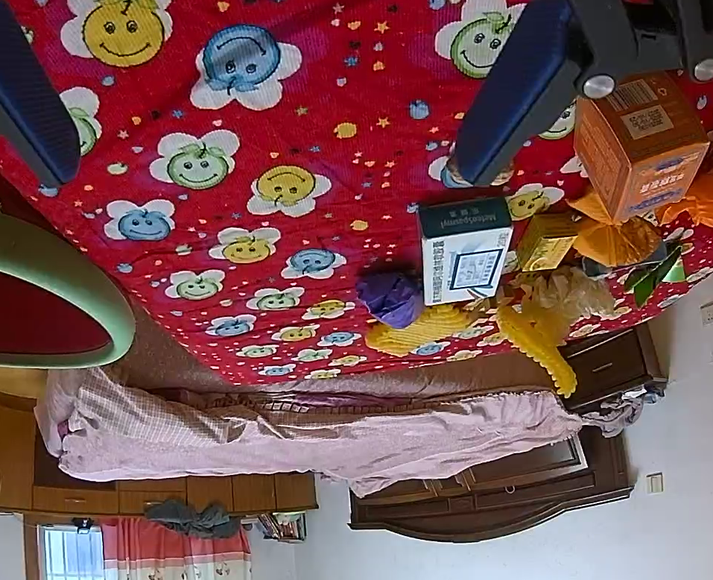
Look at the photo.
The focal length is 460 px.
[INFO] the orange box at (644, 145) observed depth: 141 millimetres
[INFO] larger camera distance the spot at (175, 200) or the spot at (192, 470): the spot at (192, 470)
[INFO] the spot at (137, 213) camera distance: 198 millimetres
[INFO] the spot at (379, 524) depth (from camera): 2928 millimetres
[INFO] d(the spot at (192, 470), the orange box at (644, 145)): 2346 millimetres
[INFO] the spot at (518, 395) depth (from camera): 1603 millimetres
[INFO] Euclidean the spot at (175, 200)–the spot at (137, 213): 22 millimetres
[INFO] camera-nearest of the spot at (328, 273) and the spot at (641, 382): the spot at (328, 273)
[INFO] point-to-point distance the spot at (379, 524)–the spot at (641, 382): 2087 millimetres
